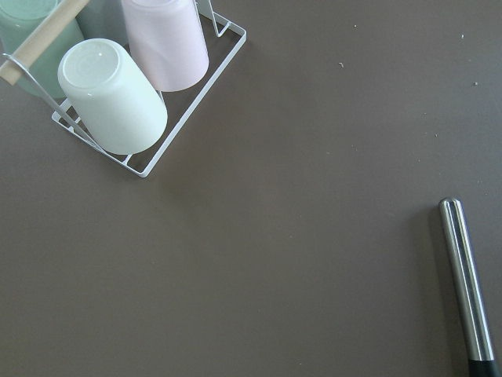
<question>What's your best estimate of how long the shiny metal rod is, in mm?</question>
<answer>172 mm</answer>
